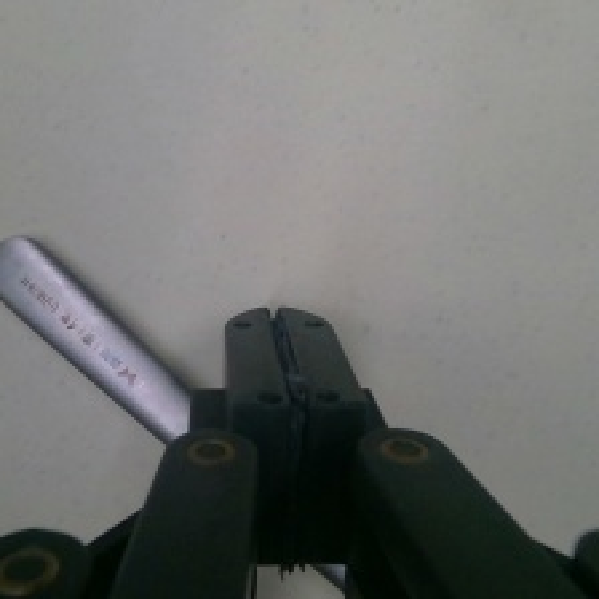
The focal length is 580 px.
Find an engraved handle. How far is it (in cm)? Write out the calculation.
Location: (60, 314)
Edge pixels: (71, 359), (114, 315)
Span in the image = √((114 - 71)² + (359 - 315)²) = 62 px
Real span ≈ 1.2 cm
Distance = focal length × real span / span in the image = 580 × 1.2 / 62 = 11.2 cm
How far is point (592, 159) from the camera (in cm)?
10.6
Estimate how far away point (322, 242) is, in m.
0.112
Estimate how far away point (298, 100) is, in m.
0.111
